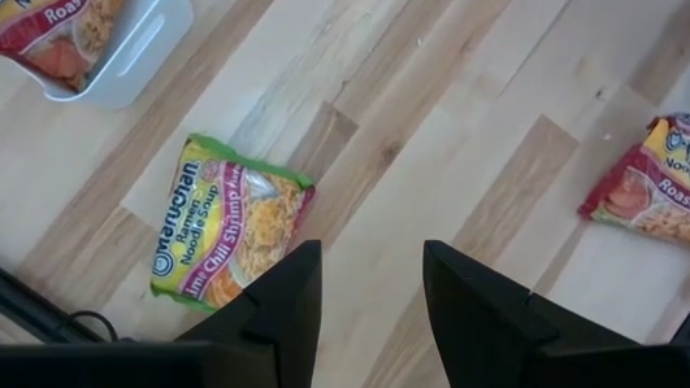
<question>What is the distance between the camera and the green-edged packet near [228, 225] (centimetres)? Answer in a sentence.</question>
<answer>The range from the camera to the green-edged packet near [228, 225] is 34.6 centimetres.</answer>
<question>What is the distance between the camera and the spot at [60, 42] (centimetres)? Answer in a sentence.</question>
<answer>The range from the camera to the spot at [60, 42] is 30.7 centimetres.</answer>
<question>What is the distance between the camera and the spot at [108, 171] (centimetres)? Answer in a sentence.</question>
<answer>The range from the camera to the spot at [108, 171] is 36.9 centimetres.</answer>
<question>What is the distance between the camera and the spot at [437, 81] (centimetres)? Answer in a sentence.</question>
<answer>The range from the camera to the spot at [437, 81] is 39.5 centimetres.</answer>
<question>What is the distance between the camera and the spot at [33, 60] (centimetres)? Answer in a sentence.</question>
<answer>The range from the camera to the spot at [33, 60] is 30.1 centimetres.</answer>
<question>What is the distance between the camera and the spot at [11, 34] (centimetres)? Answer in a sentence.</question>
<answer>The range from the camera to the spot at [11, 34] is 28.3 centimetres.</answer>
